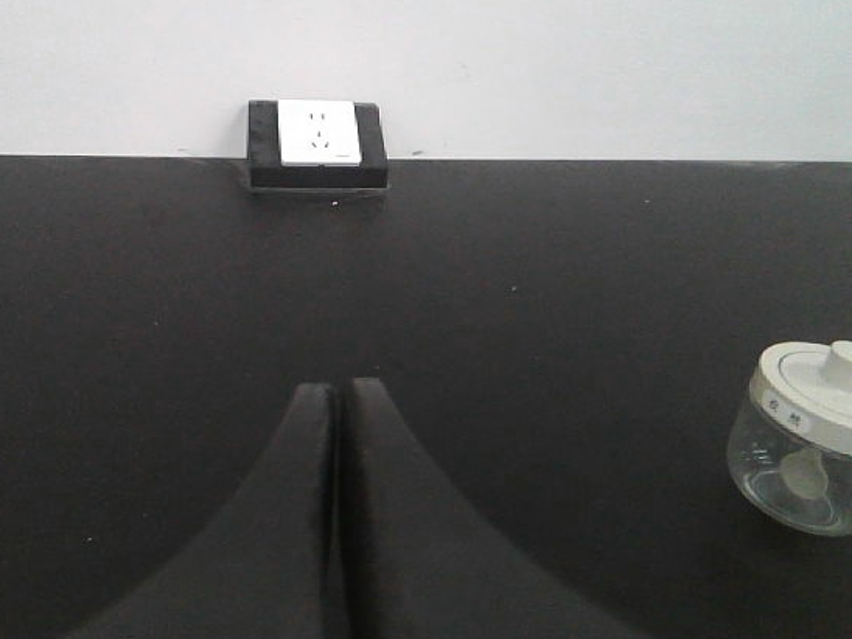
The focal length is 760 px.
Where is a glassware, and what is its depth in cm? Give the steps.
Location: (798, 436)
Edges: (789, 342), (789, 526)
Span in pixels = 526 − 342 = 184 px
Real span ≈ 9.9 cm
Distance from the camera = focal length × real span ÷ span in pixels = 760 × 9.9 ÷ 184 = 40.9 cm
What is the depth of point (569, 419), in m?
0.502
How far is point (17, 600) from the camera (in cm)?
35.6
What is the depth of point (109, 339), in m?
0.544
